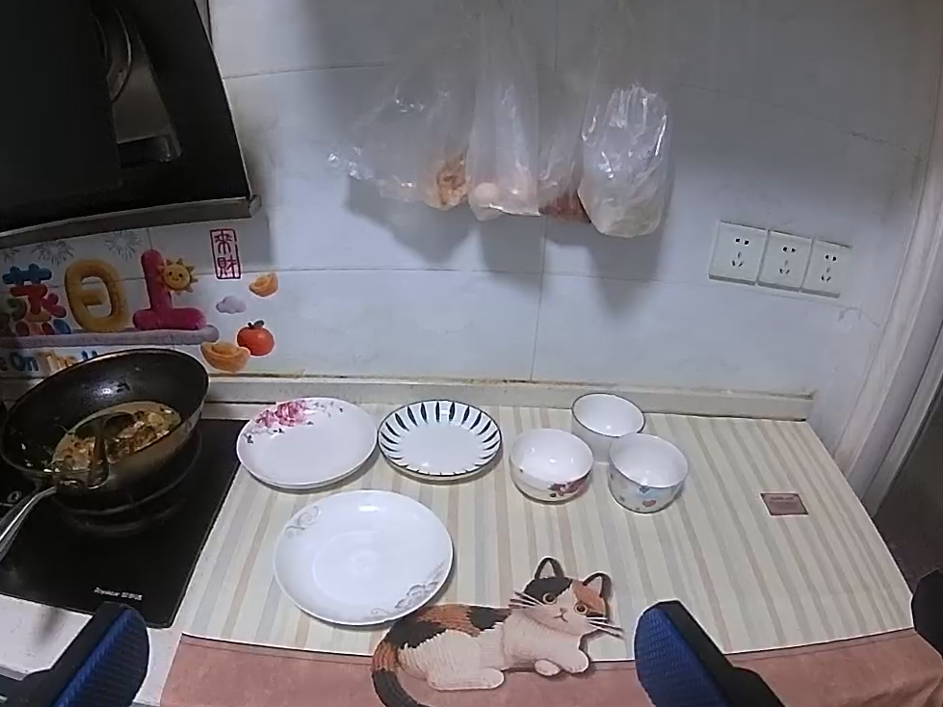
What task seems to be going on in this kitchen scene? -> Cooking and serving food
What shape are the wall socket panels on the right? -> They are roughly square.
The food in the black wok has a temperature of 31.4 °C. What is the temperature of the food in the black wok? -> The food in the black wok is at 31.4 °C.
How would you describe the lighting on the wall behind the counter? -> The lighting is fairly dim and uneven, with soft shadows beneath the hanging bags.
